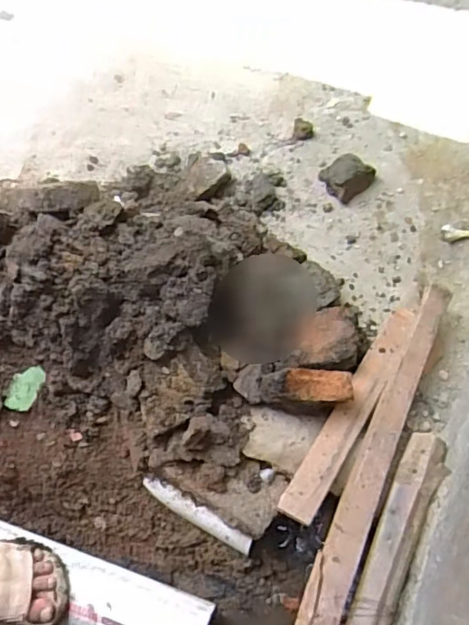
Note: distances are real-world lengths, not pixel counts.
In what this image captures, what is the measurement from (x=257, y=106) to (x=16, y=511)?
40.94 inches

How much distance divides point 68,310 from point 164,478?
32.3 cm

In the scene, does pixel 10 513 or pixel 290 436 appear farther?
pixel 10 513

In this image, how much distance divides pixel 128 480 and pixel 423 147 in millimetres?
942

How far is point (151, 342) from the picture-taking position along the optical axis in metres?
0.895

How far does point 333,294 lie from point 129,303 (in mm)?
371

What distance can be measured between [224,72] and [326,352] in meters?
0.798

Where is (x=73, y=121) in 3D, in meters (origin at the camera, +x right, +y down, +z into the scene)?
(-0.390, -0.464, 1.350)

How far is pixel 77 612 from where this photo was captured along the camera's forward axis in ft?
2.911

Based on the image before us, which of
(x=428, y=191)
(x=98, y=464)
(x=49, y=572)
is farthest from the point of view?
(x=428, y=191)

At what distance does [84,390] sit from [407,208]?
74.1 centimetres

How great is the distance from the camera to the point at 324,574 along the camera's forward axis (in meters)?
0.769

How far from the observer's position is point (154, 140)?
131.0 centimetres

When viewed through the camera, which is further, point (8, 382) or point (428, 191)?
point (428, 191)

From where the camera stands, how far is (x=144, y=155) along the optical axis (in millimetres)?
1279

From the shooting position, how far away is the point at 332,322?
1.012 meters

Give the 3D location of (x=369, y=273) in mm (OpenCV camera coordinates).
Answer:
(267, -77, 1091)

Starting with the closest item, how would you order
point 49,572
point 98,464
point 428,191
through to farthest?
point 49,572
point 98,464
point 428,191

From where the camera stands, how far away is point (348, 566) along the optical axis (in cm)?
76.1

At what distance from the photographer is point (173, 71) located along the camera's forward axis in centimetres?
146.7

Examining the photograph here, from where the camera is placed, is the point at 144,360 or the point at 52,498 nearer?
the point at 144,360

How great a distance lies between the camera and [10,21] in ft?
5.148

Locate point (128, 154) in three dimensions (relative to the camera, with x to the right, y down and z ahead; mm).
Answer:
(-246, -367, 1288)
